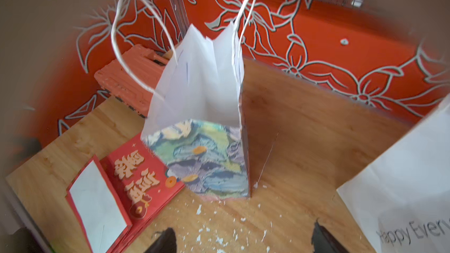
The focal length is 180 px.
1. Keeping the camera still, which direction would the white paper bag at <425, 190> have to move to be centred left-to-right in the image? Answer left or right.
left
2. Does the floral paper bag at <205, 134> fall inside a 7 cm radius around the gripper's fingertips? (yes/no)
no
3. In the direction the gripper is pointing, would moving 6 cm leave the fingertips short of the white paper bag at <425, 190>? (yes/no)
yes
